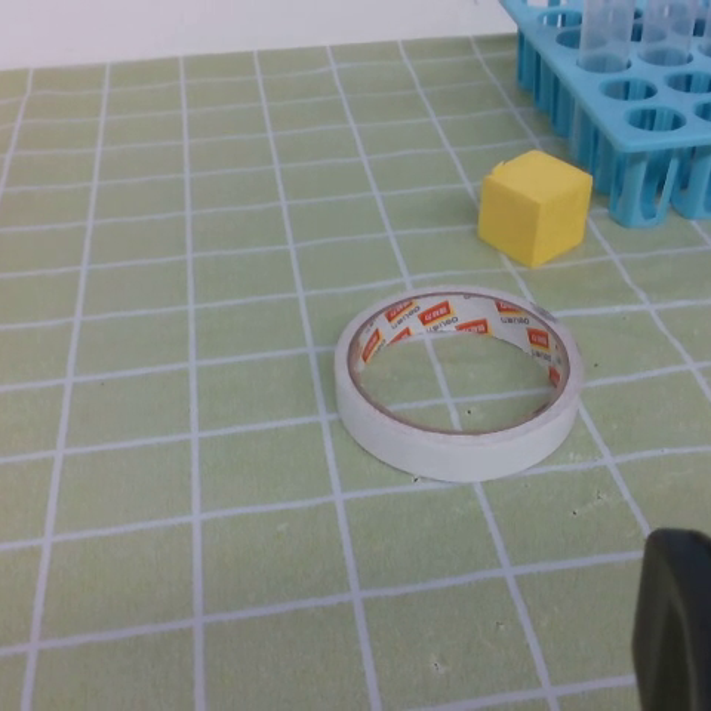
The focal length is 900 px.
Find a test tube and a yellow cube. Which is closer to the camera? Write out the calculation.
Test tube: at (596, 55), depth: about 46.0 cm
Yellow cube: at (536, 196), depth: about 39.4 cm
Depths: 39.4 < 46.0
Closer to the camera: yellow cube
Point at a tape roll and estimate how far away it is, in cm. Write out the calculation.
Location: (442, 455)
Edge pixels: (336, 384), (582, 384)
Span in the image = 582 - 336 = 246 px
Physical span: about 8.9 cm
Depth = focal length * physical span / span in the image = 900 * 8.9 / 246 = 32.6 cm
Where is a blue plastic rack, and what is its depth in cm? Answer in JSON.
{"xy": [701, 134], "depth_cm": 40.0}
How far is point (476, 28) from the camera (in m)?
0.627
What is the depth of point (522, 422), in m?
0.313
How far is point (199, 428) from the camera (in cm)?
33.8
